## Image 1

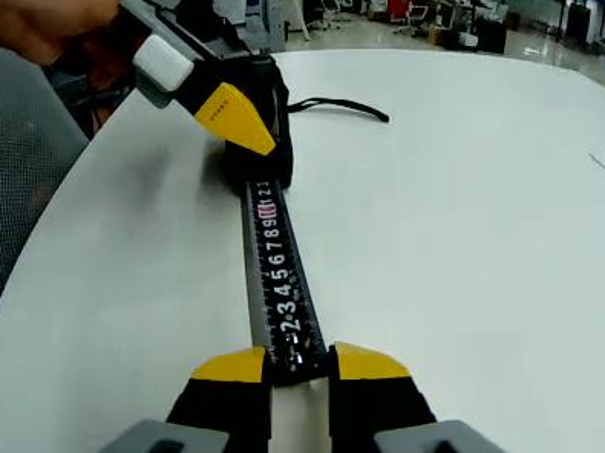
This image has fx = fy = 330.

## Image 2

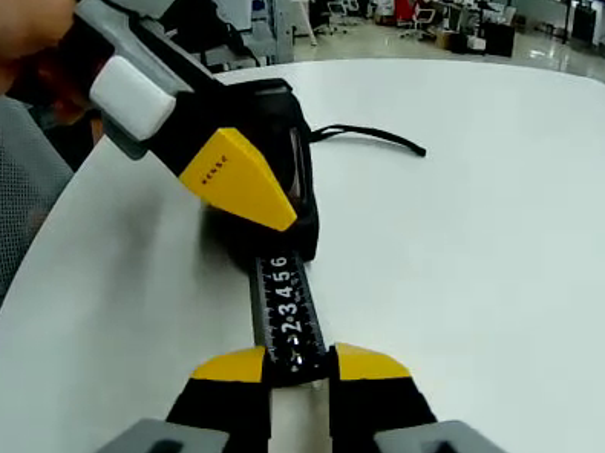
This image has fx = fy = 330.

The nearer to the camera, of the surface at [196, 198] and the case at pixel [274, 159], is the case at pixel [274, 159].
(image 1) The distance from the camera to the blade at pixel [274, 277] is 15.7 cm.
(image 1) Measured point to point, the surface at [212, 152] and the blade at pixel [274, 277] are 16.6 cm apart.
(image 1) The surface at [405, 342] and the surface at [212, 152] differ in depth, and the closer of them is the surface at [405, 342].
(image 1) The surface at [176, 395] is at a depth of 12.4 cm.
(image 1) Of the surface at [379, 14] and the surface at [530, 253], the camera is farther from the surface at [379, 14].
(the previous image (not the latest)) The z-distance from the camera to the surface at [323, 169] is 25.0 cm.
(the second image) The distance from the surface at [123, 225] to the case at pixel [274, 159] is 13.6 cm.
